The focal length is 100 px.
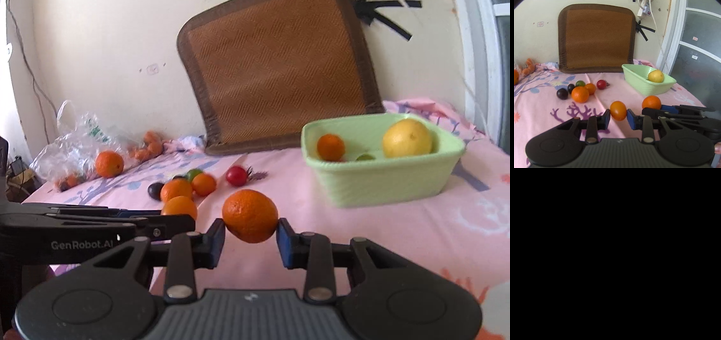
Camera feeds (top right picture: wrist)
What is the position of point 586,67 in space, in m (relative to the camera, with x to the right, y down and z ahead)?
(-0.141, -0.090, 0.389)

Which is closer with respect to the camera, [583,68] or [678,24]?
[583,68]

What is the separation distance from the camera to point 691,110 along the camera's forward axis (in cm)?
14.8

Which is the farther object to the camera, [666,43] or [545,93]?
[666,43]

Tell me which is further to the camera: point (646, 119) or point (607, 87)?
point (607, 87)

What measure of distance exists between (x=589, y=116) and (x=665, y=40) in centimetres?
67.8

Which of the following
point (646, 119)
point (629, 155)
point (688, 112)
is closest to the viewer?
point (629, 155)

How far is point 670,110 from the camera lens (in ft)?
0.567

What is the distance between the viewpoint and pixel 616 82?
0.330 metres

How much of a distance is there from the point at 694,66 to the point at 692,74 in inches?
2.12

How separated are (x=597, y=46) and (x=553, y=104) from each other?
13.02 inches

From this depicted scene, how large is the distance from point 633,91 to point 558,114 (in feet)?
0.711

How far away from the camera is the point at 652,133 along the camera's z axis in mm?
65

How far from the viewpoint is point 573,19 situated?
295mm

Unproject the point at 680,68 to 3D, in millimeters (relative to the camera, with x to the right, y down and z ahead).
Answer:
(392, -131, 524)

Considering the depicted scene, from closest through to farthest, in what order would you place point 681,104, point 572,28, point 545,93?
point 545,93, point 681,104, point 572,28

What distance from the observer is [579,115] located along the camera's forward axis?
173mm

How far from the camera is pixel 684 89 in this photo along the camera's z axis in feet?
1.363

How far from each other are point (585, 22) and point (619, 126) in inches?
16.55

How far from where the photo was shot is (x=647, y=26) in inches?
18.90

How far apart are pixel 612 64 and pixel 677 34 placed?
1.560 feet

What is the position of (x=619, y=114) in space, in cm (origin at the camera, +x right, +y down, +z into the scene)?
(-0.1, 3.9, 14.6)

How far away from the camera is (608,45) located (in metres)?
0.428
